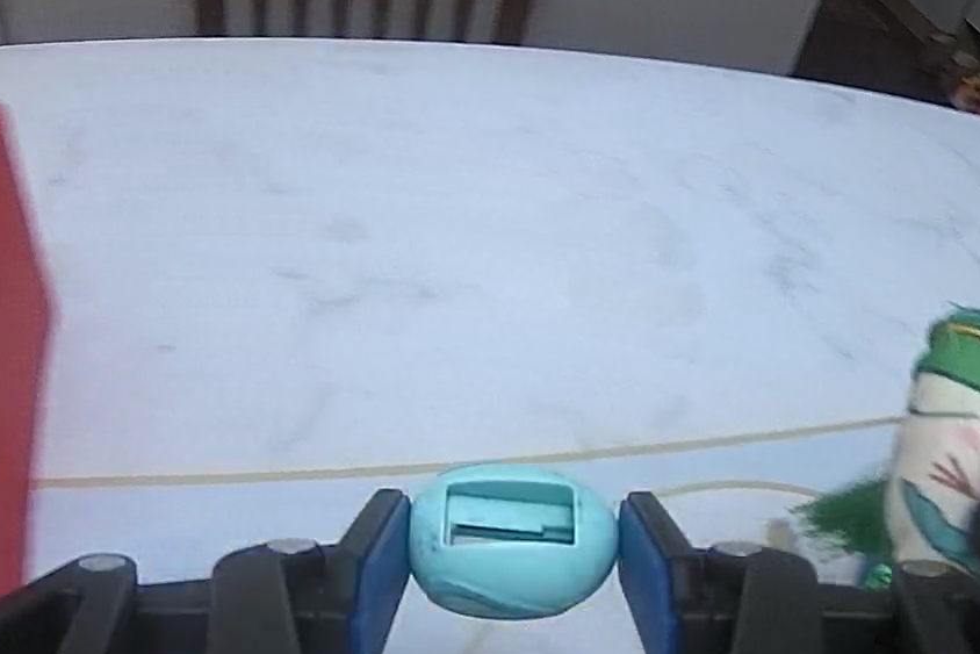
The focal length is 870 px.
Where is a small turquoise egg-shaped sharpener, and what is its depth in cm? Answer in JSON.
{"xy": [503, 540], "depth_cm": 14.4}
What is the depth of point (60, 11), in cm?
104.5
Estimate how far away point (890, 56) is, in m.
2.495
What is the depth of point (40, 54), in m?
0.460
